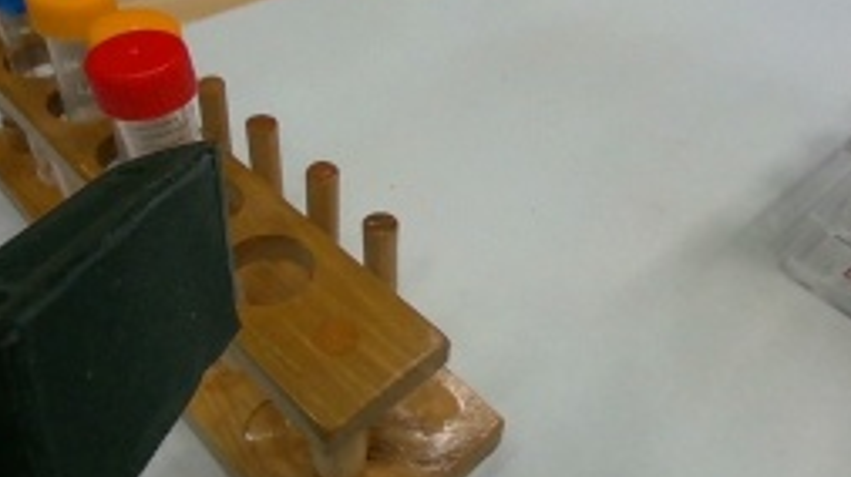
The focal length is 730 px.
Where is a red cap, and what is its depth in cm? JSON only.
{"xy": [136, 62], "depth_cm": 15.3}
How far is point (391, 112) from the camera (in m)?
0.369
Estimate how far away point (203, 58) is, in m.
0.388
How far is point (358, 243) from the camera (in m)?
0.298
